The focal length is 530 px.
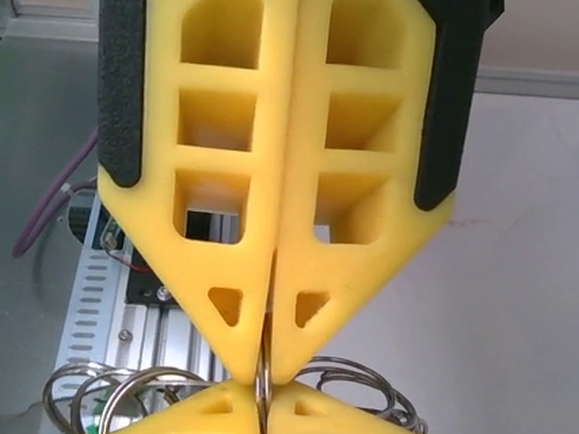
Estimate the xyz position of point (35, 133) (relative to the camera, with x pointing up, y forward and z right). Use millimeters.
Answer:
(90, 561, -275)

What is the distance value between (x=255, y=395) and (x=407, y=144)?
45mm

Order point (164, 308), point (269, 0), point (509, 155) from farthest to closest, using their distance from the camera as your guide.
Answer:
1. point (509, 155)
2. point (164, 308)
3. point (269, 0)

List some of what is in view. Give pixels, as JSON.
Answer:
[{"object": "keyring", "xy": [360, 368]}]

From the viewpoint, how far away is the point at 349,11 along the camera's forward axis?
0.254 ft

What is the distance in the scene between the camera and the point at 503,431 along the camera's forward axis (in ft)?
1.458

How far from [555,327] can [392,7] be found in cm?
50.5

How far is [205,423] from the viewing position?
2.87 inches

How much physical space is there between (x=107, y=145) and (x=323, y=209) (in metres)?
0.038

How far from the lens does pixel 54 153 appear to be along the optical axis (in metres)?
0.549

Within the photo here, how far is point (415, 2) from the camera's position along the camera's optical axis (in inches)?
2.96

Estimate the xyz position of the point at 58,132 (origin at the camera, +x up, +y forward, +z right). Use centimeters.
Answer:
(9.2, 56.6, -25.1)

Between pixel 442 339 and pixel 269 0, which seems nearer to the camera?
pixel 269 0

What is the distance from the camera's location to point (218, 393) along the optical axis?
0.270 ft

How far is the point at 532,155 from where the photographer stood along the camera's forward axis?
62.5 centimetres

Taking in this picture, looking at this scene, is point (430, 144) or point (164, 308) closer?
point (430, 144)

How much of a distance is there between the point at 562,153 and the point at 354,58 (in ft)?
2.057

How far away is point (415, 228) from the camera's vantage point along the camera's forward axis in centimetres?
8.2
